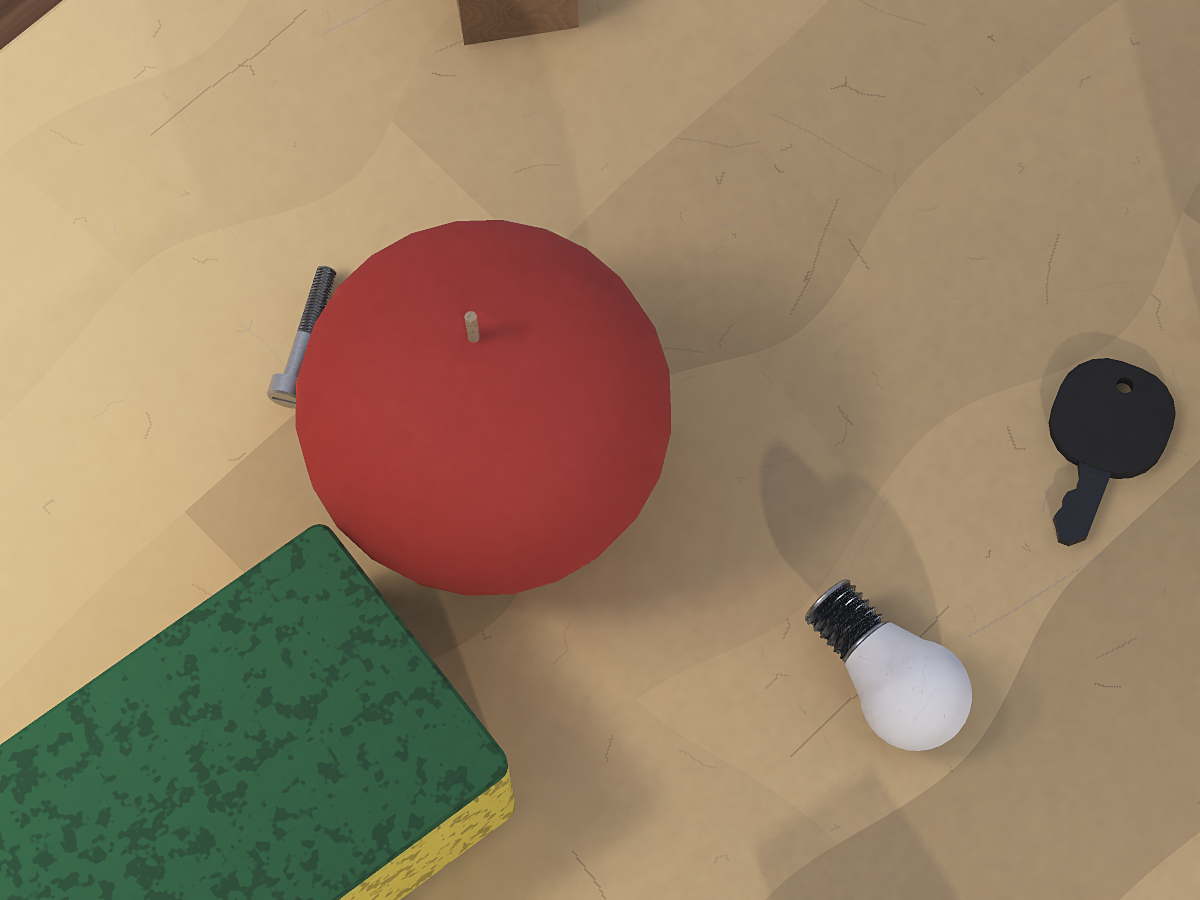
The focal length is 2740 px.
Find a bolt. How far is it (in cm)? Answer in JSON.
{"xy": [312, 309], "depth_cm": 64.8}
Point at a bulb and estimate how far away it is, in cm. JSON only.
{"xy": [894, 672], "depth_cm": 59.6}
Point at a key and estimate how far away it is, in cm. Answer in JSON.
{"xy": [1106, 434], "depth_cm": 63.6}
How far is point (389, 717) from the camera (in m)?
0.58
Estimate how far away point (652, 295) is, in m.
0.66
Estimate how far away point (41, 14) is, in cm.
142.1
